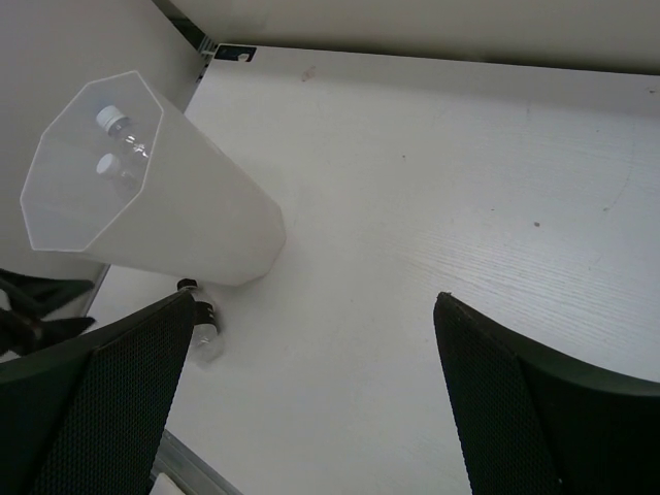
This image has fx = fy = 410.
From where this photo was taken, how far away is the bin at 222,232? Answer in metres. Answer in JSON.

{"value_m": 0.505}

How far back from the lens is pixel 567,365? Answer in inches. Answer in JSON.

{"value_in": 3.2}

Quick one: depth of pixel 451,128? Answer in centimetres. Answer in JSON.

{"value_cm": 57.6}

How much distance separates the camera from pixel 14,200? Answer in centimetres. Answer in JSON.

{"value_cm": 70.4}

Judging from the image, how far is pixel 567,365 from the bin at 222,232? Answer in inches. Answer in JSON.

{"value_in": 18.3}

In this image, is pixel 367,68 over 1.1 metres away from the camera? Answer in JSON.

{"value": false}

